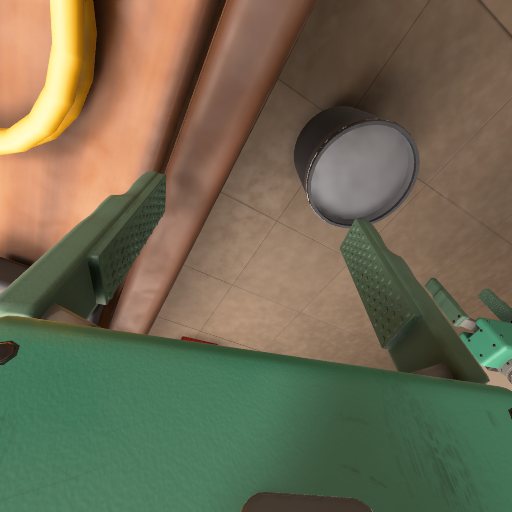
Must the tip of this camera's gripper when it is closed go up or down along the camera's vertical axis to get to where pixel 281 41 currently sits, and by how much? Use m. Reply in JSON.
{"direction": "up", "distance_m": 0.074}

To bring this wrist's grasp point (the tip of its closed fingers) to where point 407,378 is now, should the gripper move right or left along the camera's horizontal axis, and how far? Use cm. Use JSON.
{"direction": "right", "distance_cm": 2.9}

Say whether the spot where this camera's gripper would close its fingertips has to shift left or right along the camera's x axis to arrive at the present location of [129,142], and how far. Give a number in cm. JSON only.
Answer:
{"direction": "left", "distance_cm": 8.1}

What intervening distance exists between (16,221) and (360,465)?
9.94 inches

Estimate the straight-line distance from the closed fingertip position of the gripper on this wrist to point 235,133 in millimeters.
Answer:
46

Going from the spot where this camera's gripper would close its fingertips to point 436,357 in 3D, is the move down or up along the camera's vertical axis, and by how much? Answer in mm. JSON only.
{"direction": "down", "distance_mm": 56}

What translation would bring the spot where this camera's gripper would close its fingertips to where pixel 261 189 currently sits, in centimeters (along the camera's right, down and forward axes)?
(1.8, -22.5, 81.1)

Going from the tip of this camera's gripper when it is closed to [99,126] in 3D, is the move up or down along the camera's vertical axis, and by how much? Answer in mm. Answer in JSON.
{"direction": "up", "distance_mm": 54}

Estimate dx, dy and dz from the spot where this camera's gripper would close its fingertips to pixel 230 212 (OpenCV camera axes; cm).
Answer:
(-10.4, -14.9, 86.6)

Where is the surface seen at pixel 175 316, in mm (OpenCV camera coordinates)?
(-431, 324, 1368)

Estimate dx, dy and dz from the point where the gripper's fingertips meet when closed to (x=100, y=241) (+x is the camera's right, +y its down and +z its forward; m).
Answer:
(-0.052, 0.019, -0.063)

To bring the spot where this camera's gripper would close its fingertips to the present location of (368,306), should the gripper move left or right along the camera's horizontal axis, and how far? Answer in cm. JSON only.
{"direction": "right", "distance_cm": 4.8}

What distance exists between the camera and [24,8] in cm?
12.3

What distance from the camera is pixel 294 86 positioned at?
0.77m

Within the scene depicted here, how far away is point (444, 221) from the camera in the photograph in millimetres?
1038

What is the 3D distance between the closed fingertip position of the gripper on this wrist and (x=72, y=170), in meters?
0.13

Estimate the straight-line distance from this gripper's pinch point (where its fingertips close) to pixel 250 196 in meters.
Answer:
0.85

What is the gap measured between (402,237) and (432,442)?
1200 mm

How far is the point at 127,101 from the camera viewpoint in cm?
14.5

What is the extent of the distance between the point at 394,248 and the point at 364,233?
112.5cm
